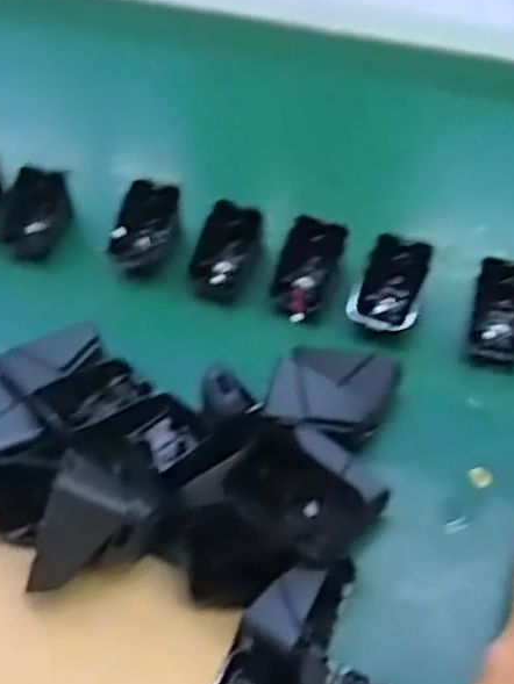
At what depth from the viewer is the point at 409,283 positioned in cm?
54.8

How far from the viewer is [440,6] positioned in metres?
0.86

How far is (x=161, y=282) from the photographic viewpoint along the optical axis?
60.0cm

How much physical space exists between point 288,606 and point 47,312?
1.115 feet

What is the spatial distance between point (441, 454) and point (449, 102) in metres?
0.41

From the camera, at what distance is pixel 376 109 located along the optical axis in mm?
796

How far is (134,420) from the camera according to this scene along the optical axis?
49.6 centimetres

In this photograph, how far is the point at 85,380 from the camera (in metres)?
0.51

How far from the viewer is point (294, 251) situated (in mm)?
579

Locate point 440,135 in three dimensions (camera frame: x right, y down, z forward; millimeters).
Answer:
(180, -200, 766)

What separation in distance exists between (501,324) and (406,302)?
0.216ft

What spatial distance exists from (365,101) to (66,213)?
1.115 feet

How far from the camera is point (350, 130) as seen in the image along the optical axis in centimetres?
82.4

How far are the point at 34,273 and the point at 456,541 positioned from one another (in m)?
0.38

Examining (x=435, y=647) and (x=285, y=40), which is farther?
(x=285, y=40)

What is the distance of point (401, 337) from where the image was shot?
53.3cm

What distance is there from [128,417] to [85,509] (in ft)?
0.36

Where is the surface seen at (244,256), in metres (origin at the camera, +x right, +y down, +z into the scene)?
(-0.008, -0.062, 0.582)

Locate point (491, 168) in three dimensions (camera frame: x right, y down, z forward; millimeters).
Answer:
(232, -169, 770)
